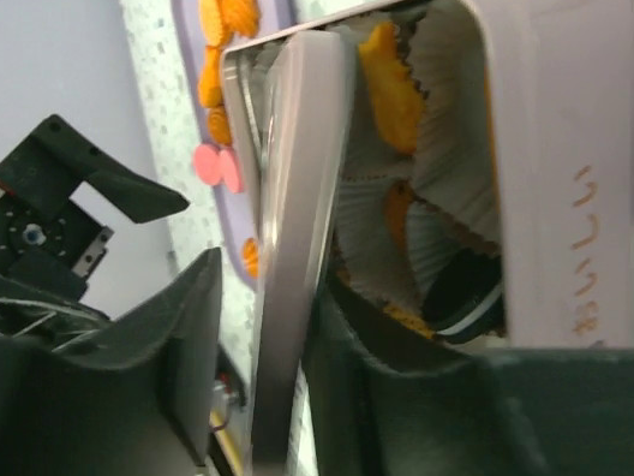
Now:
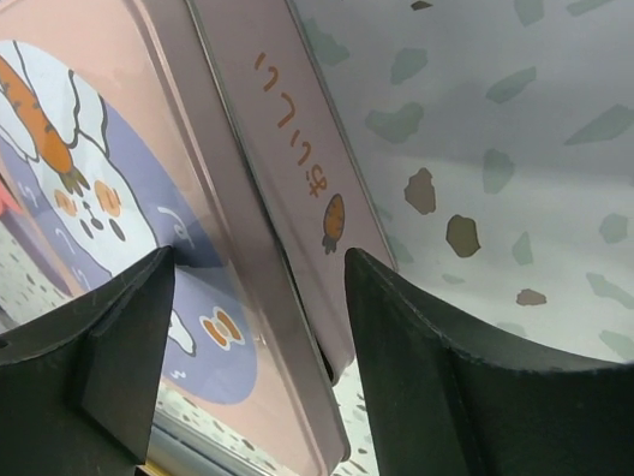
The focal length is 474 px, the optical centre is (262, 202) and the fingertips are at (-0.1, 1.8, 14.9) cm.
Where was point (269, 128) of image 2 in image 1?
[561, 246]
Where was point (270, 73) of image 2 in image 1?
[587, 189]
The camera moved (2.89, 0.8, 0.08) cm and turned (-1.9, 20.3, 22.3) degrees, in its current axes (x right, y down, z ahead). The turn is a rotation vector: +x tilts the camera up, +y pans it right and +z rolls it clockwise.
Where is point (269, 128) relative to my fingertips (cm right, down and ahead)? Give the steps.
Same point in image 1: (561, 246)
Lens distortion: small
Corrected for the turn = (561, 246) rotated by (1.9, -20.3, -22.3) degrees = (358, 154)
Parallax in x = 358 - 269 = 89 px
Pixels from centre = 358 - 262 = 96 px
Depth = (focal length · move right - pixels from centre · move ahead) / parallax = (474 · 2.89 - 96 · 0.08) / 89 = (1369.86 - 7.68) / 89 = 1362.18 / 89 = 15.3 cm
Right of the camera = (x - centre x) · depth / focal length = (269 - 262) · 15.3 / 474 = 0.2 cm
Down from the camera = (y - centre y) · depth / focal length = (128 - 202) · 15.3 / 474 = -2.4 cm
Offset = (right, down, depth) - fingertips = (0.2, -2.4, 15.3) - (-0.1, 1.8, 14.9) = (0.3, -4.2, 0.4) cm
If I closed now, would that point be between the fingertips? no
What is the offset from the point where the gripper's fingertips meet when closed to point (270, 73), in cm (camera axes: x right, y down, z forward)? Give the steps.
Same point in image 1: (587, 189)
Lens distortion: small
Corrected for the turn = (587, 189) rotated by (1.9, -20.3, -22.3) degrees = (359, 101)
Parallax in x = 359 - 270 = 89 px
Pixels from centre = 359 - 262 = 97 px
Depth = (focal length · move right - pixels from centre · move ahead) / parallax = (474 · 2.89 - 97 · 0.08) / 89 = (1369.86 - 7.76) / 89 = 1362.1 / 89 = 15.3 cm
Right of the camera = (x - centre x) · depth / focal length = (270 - 262) · 15.3 / 474 = 0.3 cm
Down from the camera = (y - centre y) · depth / focal length = (73 - 202) · 15.3 / 474 = -4.2 cm
Offset = (right, down, depth) - fingertips = (0.3, -4.2, 15.3) - (-0.1, 1.8, 14.9) = (0.4, -6.0, 0.4) cm
If I closed now, would that point be between the fingertips? no
